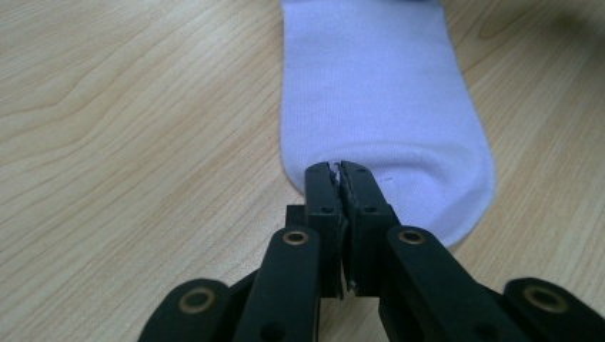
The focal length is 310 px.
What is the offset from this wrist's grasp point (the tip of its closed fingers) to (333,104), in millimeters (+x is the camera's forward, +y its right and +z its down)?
(16, 3, -35)

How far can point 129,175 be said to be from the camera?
11.8 centimetres

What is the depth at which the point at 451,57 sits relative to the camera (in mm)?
149

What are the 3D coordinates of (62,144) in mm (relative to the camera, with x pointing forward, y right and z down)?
(124, -97, -11)

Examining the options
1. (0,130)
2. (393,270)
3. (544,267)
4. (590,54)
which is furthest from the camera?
(590,54)

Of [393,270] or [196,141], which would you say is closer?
[393,270]

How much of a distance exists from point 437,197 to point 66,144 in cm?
14.2

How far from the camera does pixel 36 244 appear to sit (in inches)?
4.15

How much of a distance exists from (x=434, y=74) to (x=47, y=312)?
17.3cm

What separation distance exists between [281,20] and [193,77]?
57mm

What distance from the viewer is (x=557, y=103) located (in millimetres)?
139

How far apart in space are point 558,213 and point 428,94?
0.07 metres

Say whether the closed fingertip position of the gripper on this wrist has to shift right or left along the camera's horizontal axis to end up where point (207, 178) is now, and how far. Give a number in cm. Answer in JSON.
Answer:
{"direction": "left", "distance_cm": 4.6}

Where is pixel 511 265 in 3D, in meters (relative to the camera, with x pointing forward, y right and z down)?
(0.105, 0.071, 0.032)

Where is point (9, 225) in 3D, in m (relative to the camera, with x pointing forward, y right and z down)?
(0.108, -0.103, 0.019)

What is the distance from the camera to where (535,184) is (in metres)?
0.12

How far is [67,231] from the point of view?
0.353 feet

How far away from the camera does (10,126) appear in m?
0.13

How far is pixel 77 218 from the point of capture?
4.33 inches

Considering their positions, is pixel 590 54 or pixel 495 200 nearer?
pixel 495 200

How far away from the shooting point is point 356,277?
0.07 m

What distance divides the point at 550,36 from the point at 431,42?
0.07 metres

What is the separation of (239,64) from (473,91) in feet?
0.36

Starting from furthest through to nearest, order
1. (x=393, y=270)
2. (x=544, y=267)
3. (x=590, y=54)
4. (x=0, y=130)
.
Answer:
1. (x=590, y=54)
2. (x=0, y=130)
3. (x=544, y=267)
4. (x=393, y=270)

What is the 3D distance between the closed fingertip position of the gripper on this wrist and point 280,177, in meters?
0.02

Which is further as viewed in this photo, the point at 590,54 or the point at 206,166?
the point at 590,54

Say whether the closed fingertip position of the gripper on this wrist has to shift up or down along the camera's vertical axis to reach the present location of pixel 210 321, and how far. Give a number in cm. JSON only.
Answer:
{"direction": "down", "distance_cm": 1.8}
